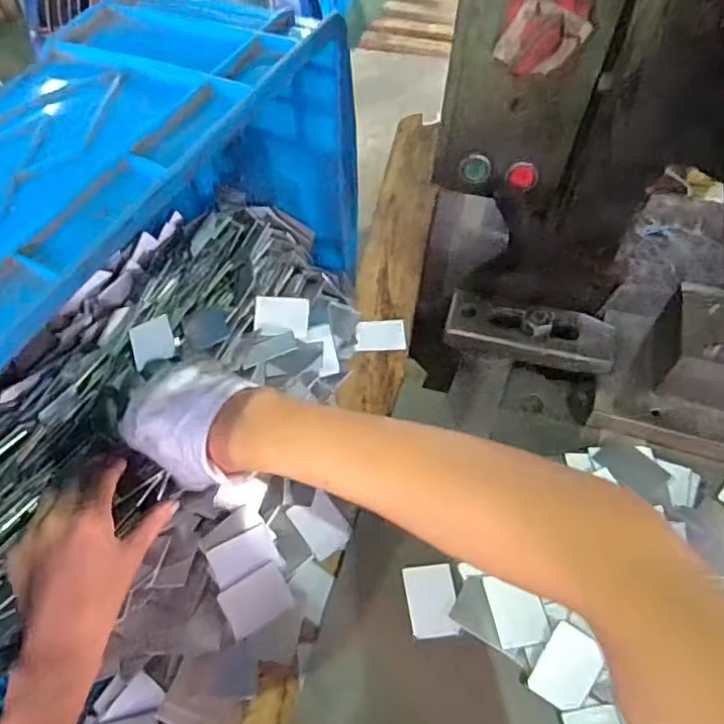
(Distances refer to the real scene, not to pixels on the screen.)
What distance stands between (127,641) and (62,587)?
112 millimetres

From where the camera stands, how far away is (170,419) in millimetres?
354

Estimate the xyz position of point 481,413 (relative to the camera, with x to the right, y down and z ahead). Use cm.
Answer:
(10.0, 4.4, 52.7)

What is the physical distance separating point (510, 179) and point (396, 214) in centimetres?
12.8

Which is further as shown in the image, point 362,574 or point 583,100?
point 583,100

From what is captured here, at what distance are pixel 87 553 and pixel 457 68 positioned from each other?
18.76 inches

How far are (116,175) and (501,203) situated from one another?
41.3cm

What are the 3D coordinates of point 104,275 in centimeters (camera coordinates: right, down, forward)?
(-21.1, -7.1, 48.2)

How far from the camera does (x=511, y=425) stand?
1.701ft

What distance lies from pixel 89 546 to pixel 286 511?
150 millimetres

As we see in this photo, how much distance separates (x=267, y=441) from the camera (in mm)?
312

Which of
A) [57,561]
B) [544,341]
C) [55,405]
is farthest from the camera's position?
[544,341]

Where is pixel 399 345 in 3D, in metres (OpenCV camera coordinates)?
(0.033, -0.015, 0.563)

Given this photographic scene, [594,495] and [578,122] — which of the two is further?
[578,122]

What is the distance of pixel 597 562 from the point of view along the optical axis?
0.779 feet

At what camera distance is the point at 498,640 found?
1.345ft

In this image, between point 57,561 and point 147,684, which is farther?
point 147,684

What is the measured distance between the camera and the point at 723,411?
0.501 metres

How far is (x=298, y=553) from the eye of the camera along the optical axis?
447mm

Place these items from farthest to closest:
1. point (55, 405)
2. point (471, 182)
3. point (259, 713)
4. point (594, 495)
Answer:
point (471, 182), point (55, 405), point (259, 713), point (594, 495)

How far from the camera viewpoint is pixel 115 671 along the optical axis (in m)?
0.422

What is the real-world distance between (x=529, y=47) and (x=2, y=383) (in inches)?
18.57

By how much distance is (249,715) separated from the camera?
0.392m
